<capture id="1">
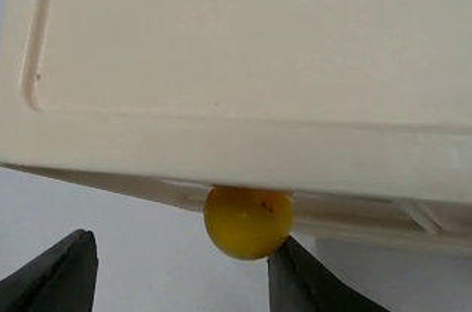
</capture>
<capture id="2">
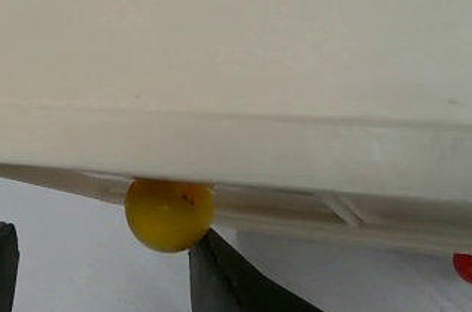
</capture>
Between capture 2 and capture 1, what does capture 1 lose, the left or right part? right
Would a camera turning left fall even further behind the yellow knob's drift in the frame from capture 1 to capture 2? no
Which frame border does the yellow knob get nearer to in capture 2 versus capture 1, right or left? left
